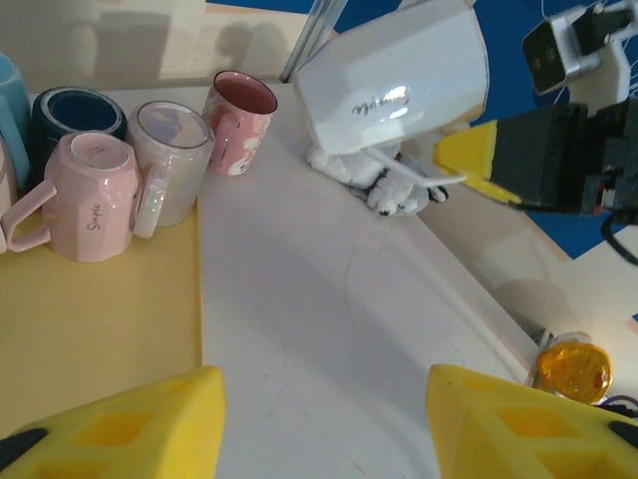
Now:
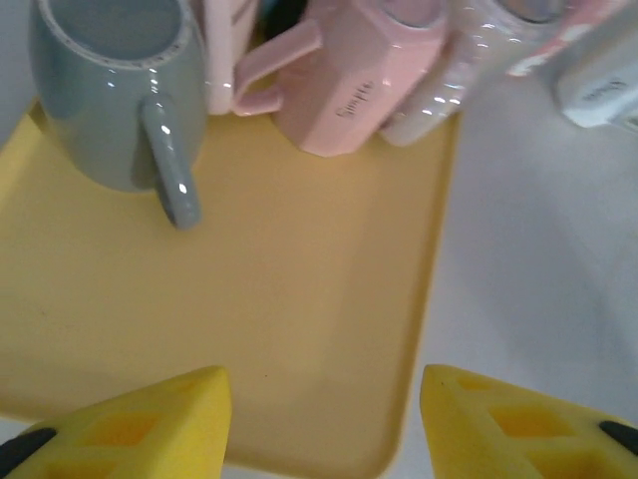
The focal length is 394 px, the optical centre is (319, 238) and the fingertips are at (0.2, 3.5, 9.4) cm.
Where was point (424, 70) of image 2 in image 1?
[135, 188]
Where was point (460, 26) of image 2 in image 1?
[151, 160]
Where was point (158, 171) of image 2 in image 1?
out of view
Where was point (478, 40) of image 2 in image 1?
[165, 165]
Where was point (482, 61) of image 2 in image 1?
[170, 175]
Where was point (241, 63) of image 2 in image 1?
[4, 217]
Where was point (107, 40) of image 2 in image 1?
out of view
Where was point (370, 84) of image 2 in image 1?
[98, 205]
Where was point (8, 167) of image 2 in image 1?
out of view
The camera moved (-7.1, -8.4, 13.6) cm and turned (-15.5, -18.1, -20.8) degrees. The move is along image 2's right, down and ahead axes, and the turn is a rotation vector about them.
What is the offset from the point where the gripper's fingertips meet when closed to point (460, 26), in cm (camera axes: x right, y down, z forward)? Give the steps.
In image 1: (151, 160)
Lens distortion: small
Without the rotation = (151, 160) rotated by (15.5, 18.1, 20.8) degrees = (331, 15)
Disparity in x = 331 − 460 = -129 px
Pixels from centre = 331 − 319 = 12 px
Depth = (focal length × move right − pixels from centre × move ahead) / disparity = (394 × (-7.1) − 12 × 13.6) / (-129) = (-2797.4 − 163.2) / (-129) = -2960.6 / (-129) = 23.0 cm
Right of the camera ≈ 8.3 cm
Down from the camera ≈ -12.6 cm
From the fingertips = (right, down, depth) − fingertips = (8.3, -12.6, 23.0) − (0.2, 3.5, 9.4) = (8.1, -16.1, 13.6) cm
If I closed now, would that point be between the fingertips? no
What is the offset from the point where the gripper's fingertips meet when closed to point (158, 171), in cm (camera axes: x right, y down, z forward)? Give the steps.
In image 1: out of view, so can't triangulate
Estimated depth ≈ 18.4 cm
Right of the camera = (x − centre x) × depth / focal length = (158 − 319) × 18.4 / 394 = -7.5 cm
Down from the camera = (y − centre y) × depth / focal length = (171 − 238) × 18.4 / 394 = -3.1 cm
From the fingertips = (right, down, depth) − fingertips = (-7.5, -3.1, 18.4) − (0.2, 3.5, 9.4) = (-7.7, -6.6, 9.0) cm
If I closed now, would that point be between the fingertips? no
